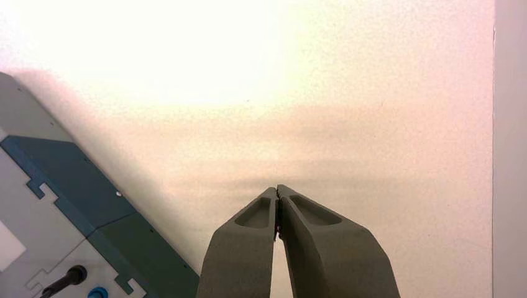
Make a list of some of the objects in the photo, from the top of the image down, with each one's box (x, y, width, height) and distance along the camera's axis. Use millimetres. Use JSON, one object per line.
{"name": "gray blue task board", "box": [0, 135, 199, 163], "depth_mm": 218}
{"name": "black cable plug", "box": [40, 265, 47, 33], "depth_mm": 189}

